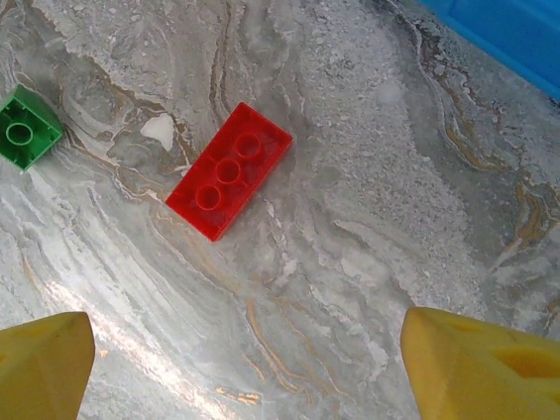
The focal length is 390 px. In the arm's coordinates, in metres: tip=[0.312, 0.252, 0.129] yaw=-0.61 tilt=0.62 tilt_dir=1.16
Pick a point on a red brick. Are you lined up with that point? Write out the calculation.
Red brick: at (228, 170)
Spot straight below the gripper: (277, 283)
Gap right in the image ≈ -0.022 m
Gap up in the image ≈ 0.057 m
Image right, in the arm's axes = (cos(yaw), sin(yaw)) = (cos(-0.61), sin(-0.61)) = (0.820, -0.573)
Image up, in the arm's axes = (-sin(yaw), cos(yaw)) = (0.573, 0.820)
Move = gap right × image right + gap up × image up = -0.022 × (0.820, -0.573) + 0.057 × (0.573, 0.820) = (0.015, 0.059) m
Goal = tip + move = (0.312, 0.252) + (0.015, 0.059) = (0.327, 0.311) m
Distance to move = √(0.015² + 0.059²) = 0.061 m
Lined up (within 0.02 m)? 0.061 ≥ 0.02, so no
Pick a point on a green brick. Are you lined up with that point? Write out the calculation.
Green brick: at (20, 128)
Spot straight below the gripper: (277, 283)
Gap right in the image ≈ -0.140 m
Gap up in the image ≈ 0.087 m
Image right, in the arm's axes = (cos(yaw), sin(yaw)) = (cos(-0.61), sin(-0.61)) = (0.820, -0.573)
Image up, in the arm's axes = (-sin(yaw), cos(yaw)) = (0.573, 0.820)
Move = gap right × image right + gap up × image up = -0.140 × (0.820, -0.573) + 0.087 × (0.573, 0.820) = (-0.065, 0.152) m
Goal = tip + move = (0.312, 0.252) + (-0.065, 0.152) = (0.247, 0.404) m
Distance to move = √((-0.065)² + 0.152²) = 0.165 m
Lined up (within 0.02 m)? 0.165 ≥ 0.02, so no
